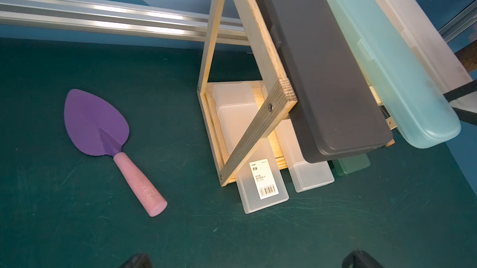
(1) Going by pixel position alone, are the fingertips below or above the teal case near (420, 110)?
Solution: In the photo, the fingertips are below the teal case near (420, 110).
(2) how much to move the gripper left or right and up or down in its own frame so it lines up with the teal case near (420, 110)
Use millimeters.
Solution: It's 156 mm to the right and 20 mm up in the gripper's frame.
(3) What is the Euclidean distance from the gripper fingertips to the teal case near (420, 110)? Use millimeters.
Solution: Distance is 195 mm.
